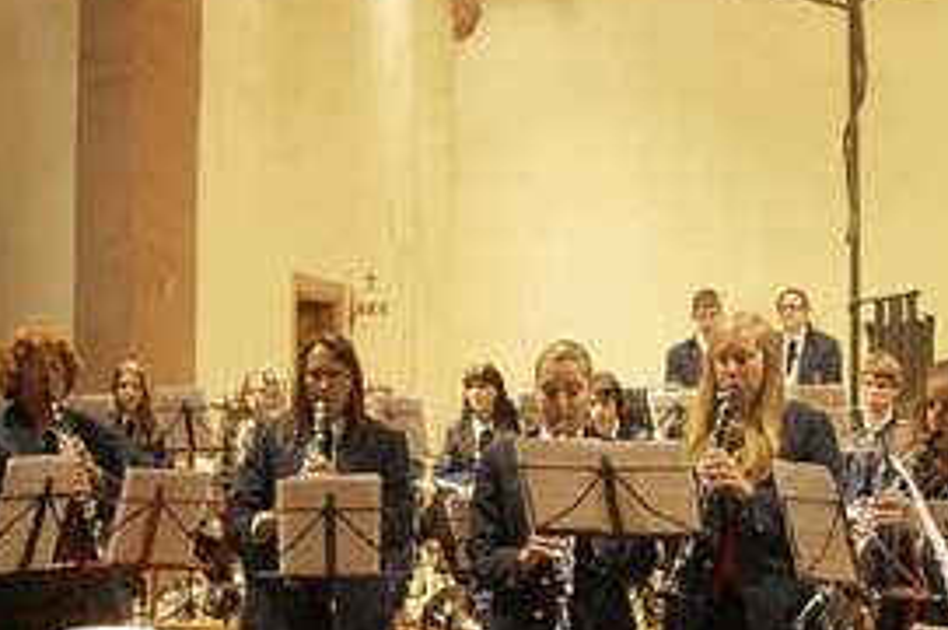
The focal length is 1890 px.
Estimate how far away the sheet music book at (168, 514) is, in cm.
548.8
